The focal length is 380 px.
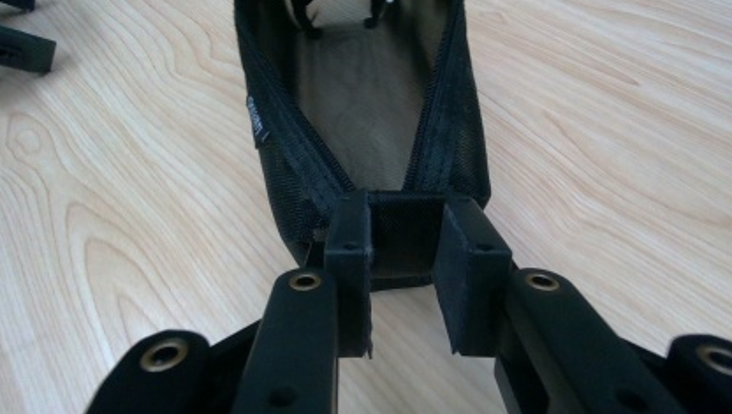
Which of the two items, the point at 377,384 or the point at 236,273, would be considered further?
the point at 236,273

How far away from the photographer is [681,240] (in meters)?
0.170

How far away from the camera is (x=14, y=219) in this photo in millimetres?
195

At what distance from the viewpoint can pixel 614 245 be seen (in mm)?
170

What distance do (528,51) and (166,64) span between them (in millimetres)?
241

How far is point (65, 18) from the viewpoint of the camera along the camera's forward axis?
0.977 feet

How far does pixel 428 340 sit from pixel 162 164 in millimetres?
167

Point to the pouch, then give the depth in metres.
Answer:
(365, 108), 0.221 metres

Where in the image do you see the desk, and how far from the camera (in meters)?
(124, 198), 0.199 meters

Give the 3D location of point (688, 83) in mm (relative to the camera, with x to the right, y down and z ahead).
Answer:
(188, -72, 222)

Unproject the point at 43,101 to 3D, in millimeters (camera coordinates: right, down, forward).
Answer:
(-209, -69, 245)

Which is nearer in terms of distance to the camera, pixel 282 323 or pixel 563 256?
pixel 282 323

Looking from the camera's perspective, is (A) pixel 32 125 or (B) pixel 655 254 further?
(A) pixel 32 125

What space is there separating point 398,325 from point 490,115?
0.130 metres

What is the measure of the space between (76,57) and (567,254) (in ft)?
1.105

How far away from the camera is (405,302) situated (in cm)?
16.2

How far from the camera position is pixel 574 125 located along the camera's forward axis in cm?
20.9

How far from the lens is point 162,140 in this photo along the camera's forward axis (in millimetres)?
220

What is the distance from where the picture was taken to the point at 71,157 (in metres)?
0.217
